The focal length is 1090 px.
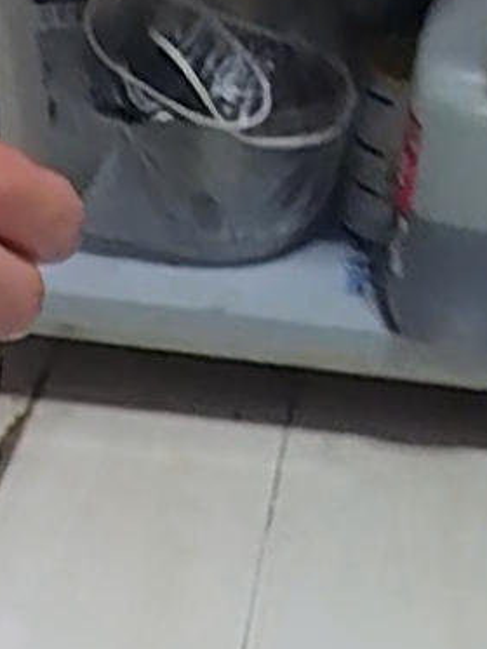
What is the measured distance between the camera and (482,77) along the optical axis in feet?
2.102

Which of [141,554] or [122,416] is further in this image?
[122,416]

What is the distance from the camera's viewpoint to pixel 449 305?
28.78 inches

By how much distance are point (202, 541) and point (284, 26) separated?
34.0cm

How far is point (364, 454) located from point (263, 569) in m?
0.136

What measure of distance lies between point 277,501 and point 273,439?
0.065 metres

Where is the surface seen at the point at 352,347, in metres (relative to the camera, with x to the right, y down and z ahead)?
(0.075, 0.016, 0.748)

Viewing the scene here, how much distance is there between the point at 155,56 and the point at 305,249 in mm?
184

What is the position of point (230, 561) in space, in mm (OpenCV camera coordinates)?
(-9, 158, 722)

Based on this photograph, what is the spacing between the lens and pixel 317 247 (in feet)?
2.683

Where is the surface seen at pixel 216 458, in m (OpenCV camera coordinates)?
(-0.020, 0.098, 0.796)

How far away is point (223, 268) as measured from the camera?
76.7 cm

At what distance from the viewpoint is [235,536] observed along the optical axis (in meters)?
0.739

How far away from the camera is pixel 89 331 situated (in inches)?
29.89

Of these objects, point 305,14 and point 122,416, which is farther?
point 122,416

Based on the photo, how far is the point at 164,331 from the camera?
2.491 feet

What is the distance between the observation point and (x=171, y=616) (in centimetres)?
70.1

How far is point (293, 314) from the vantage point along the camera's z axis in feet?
2.509

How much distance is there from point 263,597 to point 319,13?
0.379 m

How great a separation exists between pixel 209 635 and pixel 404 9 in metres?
0.474
